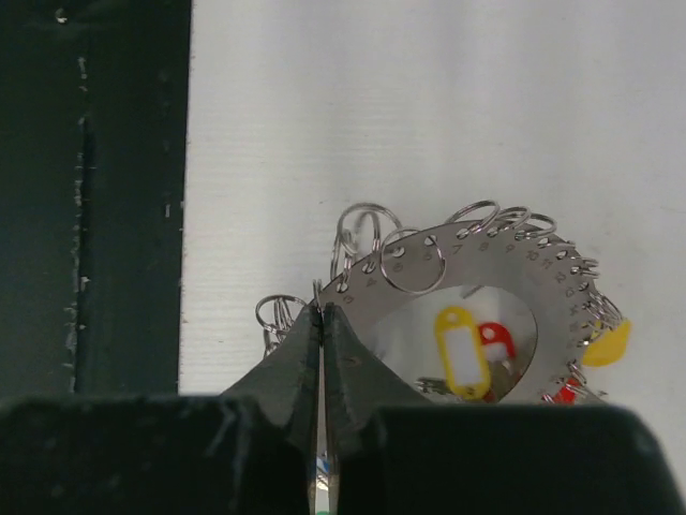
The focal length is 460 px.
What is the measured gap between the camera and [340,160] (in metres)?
0.26

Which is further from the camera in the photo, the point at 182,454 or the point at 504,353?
the point at 504,353

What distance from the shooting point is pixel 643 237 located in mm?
258

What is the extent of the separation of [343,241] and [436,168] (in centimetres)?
6.7

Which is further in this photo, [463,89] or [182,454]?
[463,89]

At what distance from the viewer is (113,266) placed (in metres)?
0.26

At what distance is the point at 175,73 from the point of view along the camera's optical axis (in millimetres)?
269

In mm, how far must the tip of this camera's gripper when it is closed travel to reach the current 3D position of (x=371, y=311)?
27

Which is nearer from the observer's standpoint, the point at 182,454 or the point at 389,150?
the point at 182,454

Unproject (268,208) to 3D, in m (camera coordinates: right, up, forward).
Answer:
(-0.043, 0.028, 0.263)

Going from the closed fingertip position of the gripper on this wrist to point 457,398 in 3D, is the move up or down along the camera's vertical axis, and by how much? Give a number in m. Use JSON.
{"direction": "down", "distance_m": 0.057}

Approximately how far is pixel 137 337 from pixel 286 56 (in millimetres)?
183

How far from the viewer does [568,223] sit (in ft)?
0.85

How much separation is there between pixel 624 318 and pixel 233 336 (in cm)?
21.5

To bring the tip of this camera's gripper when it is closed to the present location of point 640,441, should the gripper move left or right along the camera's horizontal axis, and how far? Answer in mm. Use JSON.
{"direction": "right", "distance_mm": 27}

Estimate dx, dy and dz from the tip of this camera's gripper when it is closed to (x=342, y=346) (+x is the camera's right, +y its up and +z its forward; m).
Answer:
(0.006, -0.001, -0.043)

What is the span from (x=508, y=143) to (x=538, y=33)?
0.216 feet

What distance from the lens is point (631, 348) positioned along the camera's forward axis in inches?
10.04

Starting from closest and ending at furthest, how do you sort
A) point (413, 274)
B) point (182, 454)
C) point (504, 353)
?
point (182, 454) < point (413, 274) < point (504, 353)

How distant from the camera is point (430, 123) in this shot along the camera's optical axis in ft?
0.87

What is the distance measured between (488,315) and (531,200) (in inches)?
2.70

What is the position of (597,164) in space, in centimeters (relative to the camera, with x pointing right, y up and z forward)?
(14.1, 5.1, 26.1)

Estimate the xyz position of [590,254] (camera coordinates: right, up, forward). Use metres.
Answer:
(0.136, 0.001, 0.258)

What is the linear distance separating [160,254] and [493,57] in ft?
0.73

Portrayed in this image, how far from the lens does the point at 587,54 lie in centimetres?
26.5

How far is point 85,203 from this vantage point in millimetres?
266

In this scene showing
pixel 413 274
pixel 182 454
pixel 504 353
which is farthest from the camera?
pixel 504 353
